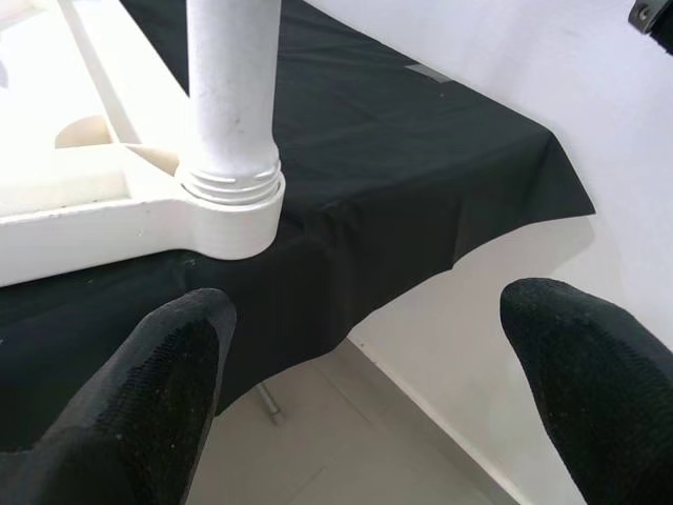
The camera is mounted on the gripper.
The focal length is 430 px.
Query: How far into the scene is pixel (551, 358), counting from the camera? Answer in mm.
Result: About 82mm.
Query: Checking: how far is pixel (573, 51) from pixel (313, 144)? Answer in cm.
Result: They're about 33.9cm apart.
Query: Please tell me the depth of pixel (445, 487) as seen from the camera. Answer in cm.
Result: It's roughly 88.5cm from the lens.
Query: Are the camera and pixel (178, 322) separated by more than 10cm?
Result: No.
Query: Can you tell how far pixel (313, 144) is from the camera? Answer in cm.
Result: Roughly 39.8cm from the viewpoint.
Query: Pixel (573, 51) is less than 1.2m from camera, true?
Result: Yes.
